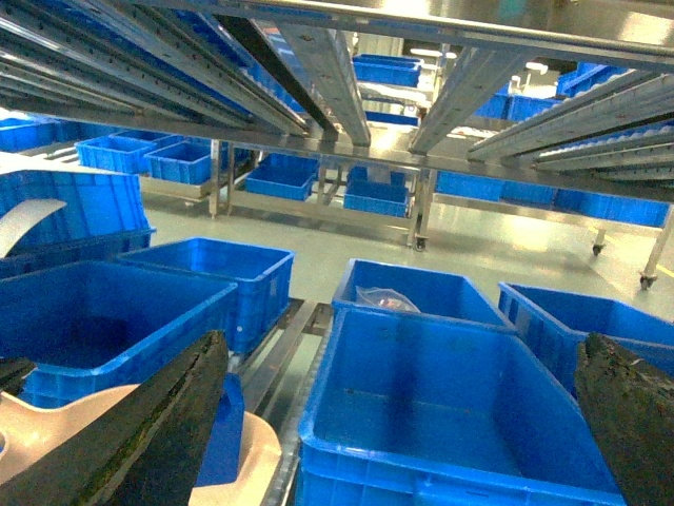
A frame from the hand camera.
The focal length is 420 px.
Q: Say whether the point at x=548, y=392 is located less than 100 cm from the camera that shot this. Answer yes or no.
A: Yes
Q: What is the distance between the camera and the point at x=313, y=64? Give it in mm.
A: 385
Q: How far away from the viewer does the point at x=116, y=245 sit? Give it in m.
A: 1.131
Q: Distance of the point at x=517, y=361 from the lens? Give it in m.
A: 0.711
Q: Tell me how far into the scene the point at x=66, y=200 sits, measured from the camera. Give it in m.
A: 0.963
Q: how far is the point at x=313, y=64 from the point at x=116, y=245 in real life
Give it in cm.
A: 95.7
